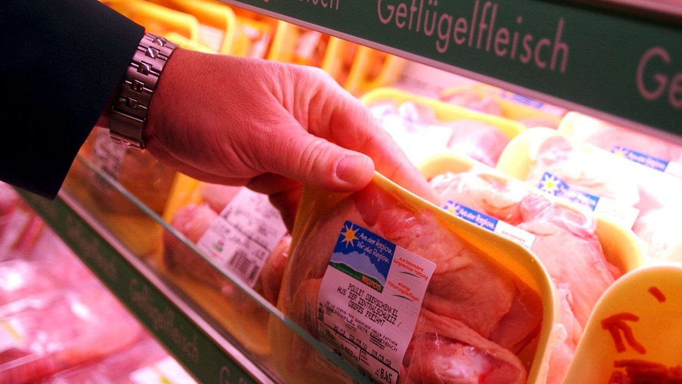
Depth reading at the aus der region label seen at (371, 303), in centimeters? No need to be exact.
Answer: 46 cm
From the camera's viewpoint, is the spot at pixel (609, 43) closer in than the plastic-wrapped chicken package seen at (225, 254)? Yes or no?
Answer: Yes
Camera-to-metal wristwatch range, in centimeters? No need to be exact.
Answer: 54 cm
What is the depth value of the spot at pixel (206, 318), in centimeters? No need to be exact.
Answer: 59 cm
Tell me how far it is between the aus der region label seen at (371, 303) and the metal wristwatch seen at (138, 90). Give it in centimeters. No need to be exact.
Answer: 21 cm
